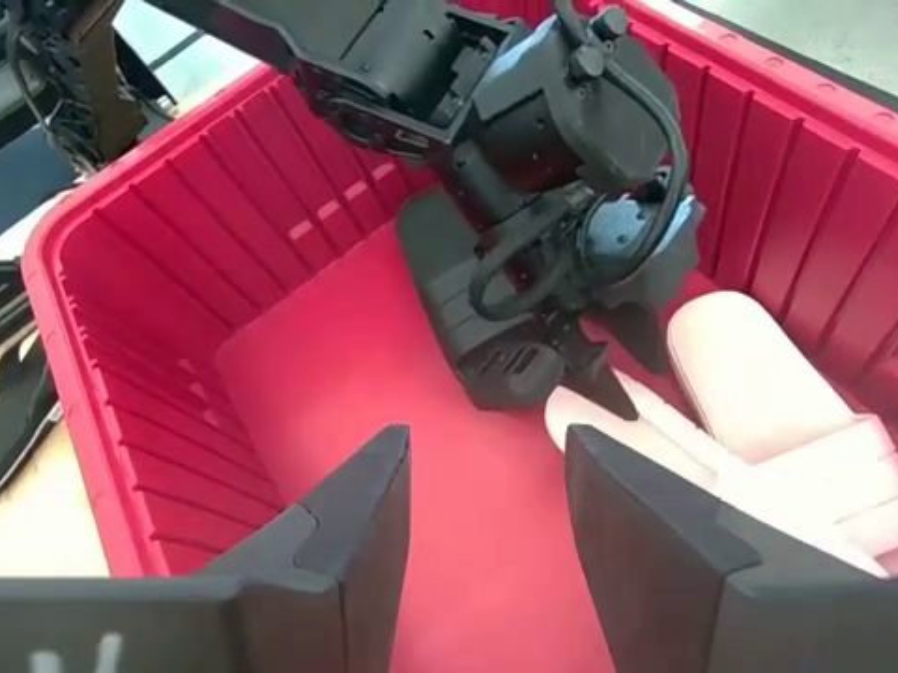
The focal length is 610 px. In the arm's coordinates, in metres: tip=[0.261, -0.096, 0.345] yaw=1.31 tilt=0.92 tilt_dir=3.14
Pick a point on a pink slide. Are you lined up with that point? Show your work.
Pink slide: pixel (794, 457)
Where the gripper would land if it went straight down: (625, 617)
Offset right in the picture ≈ 0.112 m
Offset up in the picture ≈ 0.078 m
Picture right, in the arm's axes = (cos(yaw), sin(yaw)) = (cos(1.31), sin(1.31)) = (0.258, 0.966)
Picture up, in the arm's axes = (-sin(yaw), cos(yaw)) = (-0.966, 0.258)
Move = offset right · picture right + offset up · picture up = 0.112 · (0.258, 0.966) + 0.078 · (-0.966, 0.258) = (-0.046, 0.128) m
New position = tip + move = (0.261, -0.096) + (-0.046, 0.128) = (0.215, 0.032) m
Length of the move = √((-0.046)² + 0.128²) = 0.136 m
Lined up (within 0.02 m)? 0.136 ≥ 0.02, so no
